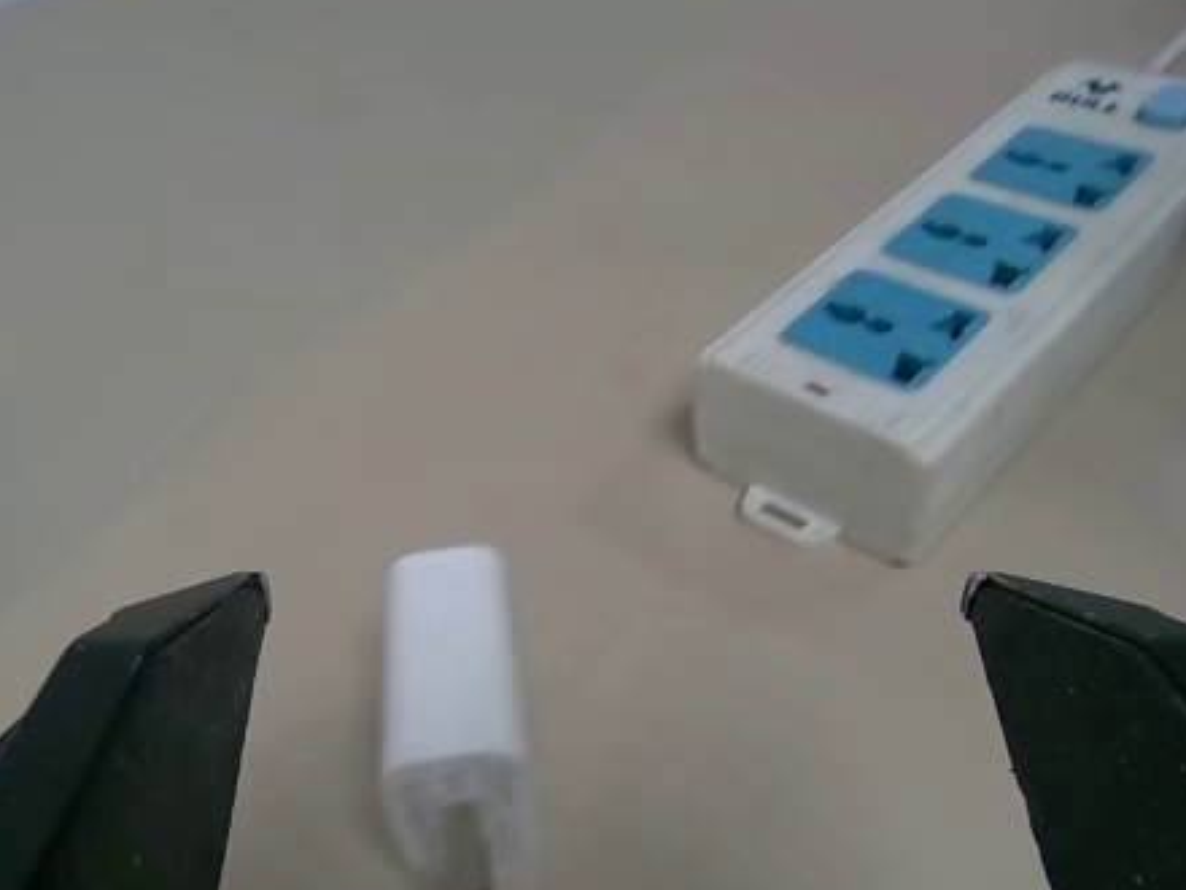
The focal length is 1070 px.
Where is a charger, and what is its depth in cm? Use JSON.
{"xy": [454, 724], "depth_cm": 18.4}
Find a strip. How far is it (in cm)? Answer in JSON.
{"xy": [985, 295], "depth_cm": 24.3}
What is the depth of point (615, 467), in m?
0.277
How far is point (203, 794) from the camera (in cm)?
8.5
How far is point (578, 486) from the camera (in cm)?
27.4
